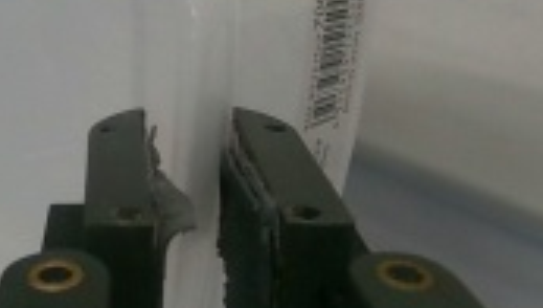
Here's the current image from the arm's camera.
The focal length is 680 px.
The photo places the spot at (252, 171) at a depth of 9.4 centimetres.
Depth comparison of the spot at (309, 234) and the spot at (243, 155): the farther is the spot at (243, 155).
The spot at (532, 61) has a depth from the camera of 32.4 centimetres.
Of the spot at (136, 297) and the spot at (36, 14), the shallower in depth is the spot at (136, 297).
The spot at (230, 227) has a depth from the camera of 9.8 centimetres.
